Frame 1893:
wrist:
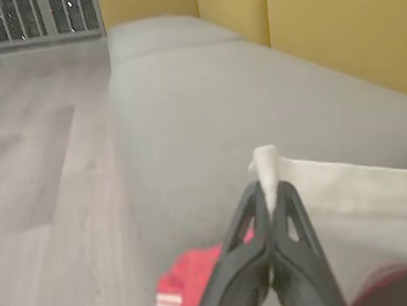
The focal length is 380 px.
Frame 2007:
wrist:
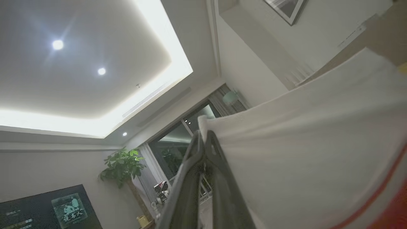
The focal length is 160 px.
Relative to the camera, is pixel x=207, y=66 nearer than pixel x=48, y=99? no
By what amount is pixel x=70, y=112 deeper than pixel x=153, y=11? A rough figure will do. about 21 inches
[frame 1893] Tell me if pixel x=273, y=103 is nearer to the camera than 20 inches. no
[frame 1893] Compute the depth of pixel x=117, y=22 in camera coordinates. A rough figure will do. about 99 inches
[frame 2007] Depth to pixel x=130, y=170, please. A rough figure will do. about 112 inches
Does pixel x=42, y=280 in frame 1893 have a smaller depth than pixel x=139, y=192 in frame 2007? yes
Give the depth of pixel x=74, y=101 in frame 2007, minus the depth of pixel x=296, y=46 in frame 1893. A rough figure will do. 37 inches
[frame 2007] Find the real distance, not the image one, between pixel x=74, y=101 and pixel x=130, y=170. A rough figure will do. about 58 inches
